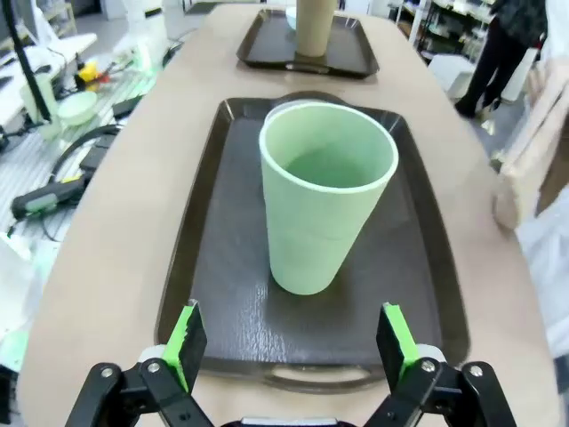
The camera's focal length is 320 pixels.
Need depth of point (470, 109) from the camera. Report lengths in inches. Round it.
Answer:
Its depth is about 84in.
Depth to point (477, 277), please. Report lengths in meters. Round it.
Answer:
Its depth is about 0.33m.
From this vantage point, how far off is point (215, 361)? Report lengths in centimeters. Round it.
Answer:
26cm from the camera.
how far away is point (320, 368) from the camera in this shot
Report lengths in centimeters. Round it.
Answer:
Around 26cm.
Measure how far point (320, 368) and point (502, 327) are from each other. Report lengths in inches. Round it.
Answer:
Close to 8in.
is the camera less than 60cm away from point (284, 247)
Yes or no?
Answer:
yes
